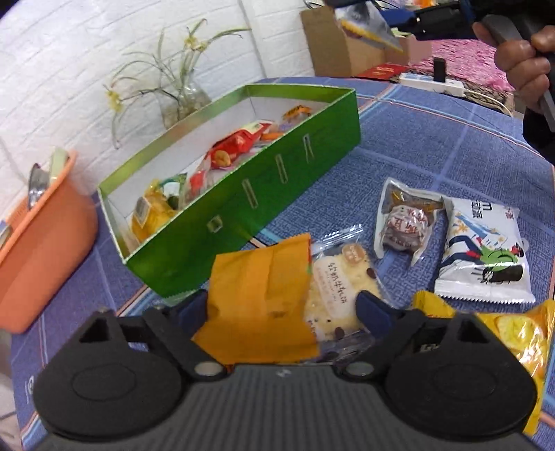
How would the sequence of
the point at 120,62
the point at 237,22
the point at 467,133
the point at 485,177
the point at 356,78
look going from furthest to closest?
the point at 356,78 → the point at 237,22 → the point at 120,62 → the point at 467,133 → the point at 485,177

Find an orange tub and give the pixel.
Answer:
(42,243)

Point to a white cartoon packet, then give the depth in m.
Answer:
(484,253), 0.133 m

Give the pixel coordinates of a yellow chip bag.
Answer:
(517, 330)

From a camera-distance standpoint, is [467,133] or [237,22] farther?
[237,22]

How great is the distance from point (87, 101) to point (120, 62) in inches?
4.13

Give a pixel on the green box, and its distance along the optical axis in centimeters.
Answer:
(243, 194), 19.7 centimeters

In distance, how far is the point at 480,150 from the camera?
23.3cm

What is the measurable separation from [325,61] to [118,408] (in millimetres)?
878

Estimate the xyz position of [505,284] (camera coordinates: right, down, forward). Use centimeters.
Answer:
(14.5, 3.5, 12.3)

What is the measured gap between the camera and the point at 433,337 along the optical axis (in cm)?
7.8

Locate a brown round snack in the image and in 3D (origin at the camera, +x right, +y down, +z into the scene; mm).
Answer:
(404,222), at (81, -6, 165)

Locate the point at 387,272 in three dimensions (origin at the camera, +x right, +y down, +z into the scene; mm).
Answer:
(72, 30, 174)

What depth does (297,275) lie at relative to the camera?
0.445 ft

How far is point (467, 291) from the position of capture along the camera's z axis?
13.3 centimetres

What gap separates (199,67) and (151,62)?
0.404 ft

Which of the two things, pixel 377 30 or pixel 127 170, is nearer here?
pixel 377 30

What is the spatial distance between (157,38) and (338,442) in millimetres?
647

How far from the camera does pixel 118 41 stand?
0.34 m

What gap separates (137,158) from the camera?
0.967 ft

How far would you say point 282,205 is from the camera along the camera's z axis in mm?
237

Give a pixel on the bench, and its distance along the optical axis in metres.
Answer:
[434,139], 0.264 metres

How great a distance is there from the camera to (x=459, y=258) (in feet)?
0.46
